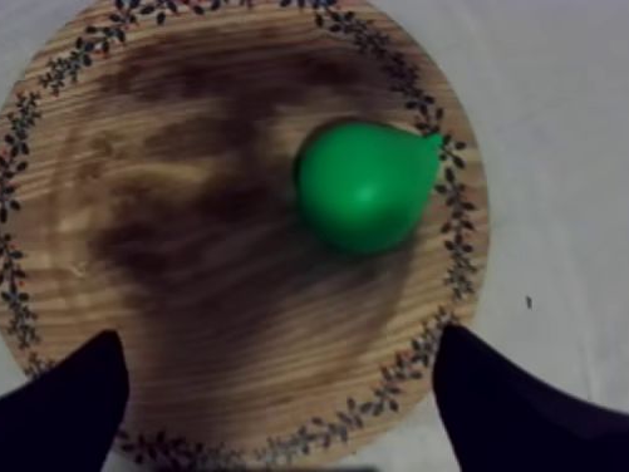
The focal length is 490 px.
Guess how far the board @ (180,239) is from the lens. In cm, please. About 26.3 cm.
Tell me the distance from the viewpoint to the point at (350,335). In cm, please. About 27.6 cm.
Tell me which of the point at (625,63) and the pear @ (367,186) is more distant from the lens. The point at (625,63).
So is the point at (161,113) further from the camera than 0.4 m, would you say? No.
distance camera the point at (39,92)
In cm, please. About 24.1 cm.
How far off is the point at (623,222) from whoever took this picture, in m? About 0.307 m.
